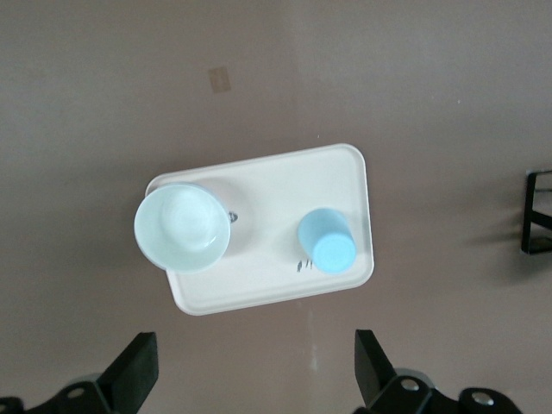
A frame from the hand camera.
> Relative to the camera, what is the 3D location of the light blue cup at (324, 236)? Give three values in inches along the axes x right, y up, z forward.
(2.2, -1.3, 16.2)
